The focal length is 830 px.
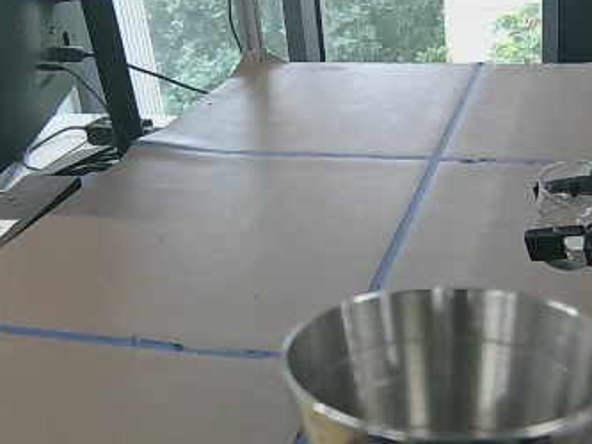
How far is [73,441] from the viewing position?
1.943ft

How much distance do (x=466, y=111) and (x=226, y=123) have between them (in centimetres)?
33.2

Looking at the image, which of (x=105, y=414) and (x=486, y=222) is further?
(x=486, y=222)

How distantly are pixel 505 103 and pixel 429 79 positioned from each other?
17.2 cm

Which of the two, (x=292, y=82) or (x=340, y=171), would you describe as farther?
(x=292, y=82)

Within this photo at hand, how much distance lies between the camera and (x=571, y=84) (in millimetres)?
1167

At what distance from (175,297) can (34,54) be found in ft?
1.564

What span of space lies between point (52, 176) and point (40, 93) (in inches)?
4.49

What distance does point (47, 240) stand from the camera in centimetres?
88.6

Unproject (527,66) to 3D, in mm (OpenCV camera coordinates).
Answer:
(362, -244, 1261)

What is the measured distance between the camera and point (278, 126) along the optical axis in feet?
3.710

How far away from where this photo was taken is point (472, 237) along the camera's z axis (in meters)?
0.790

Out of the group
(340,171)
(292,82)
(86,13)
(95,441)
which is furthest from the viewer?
(292,82)

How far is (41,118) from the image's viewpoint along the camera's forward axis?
1104 millimetres

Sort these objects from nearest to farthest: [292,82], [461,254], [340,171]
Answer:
[461,254] < [340,171] < [292,82]

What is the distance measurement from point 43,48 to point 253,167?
33.0 centimetres

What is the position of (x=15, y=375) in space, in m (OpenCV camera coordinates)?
(-0.216, 0.119, 0.672)

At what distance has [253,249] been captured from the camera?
2.674ft

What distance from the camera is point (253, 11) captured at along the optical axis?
1.368 m

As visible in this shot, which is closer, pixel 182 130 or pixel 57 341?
pixel 57 341

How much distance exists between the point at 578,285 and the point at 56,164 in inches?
31.96

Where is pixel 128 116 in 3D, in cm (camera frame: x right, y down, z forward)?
(-23.3, -14.9, 119.0)

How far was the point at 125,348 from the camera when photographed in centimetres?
68.9
